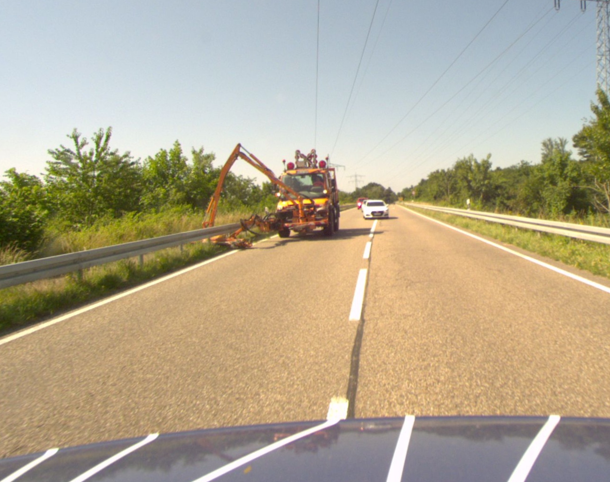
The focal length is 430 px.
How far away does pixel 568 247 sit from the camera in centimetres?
869

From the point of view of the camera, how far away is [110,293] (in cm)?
886

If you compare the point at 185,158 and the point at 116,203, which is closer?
the point at 116,203

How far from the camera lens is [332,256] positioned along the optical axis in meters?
12.7

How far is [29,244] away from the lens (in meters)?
13.2

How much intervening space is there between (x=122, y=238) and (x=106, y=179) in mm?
6054

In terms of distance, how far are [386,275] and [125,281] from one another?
512cm

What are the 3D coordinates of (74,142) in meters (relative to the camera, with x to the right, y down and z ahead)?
(-10.35, -4.78, 23.20)

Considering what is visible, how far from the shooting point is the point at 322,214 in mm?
17179

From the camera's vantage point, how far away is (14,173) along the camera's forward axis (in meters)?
20.9

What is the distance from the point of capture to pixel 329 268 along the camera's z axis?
1060cm

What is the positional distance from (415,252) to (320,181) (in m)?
7.75

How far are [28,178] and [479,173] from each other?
3344 cm

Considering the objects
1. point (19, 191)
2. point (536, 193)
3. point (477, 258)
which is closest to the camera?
point (477, 258)

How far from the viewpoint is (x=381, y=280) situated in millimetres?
8644

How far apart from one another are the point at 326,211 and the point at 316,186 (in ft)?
8.60

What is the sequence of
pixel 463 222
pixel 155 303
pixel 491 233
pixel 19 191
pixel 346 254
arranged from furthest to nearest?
pixel 19 191 → pixel 463 222 → pixel 491 233 → pixel 346 254 → pixel 155 303

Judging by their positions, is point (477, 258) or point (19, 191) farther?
point (19, 191)

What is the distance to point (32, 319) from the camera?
708 cm

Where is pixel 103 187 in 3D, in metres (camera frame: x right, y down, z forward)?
(-8.58, -2.52, 22.01)

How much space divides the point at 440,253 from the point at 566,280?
475 cm

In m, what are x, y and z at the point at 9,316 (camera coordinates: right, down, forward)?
(-3.80, 0.97, 7.12)

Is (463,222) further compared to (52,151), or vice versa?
(52,151)
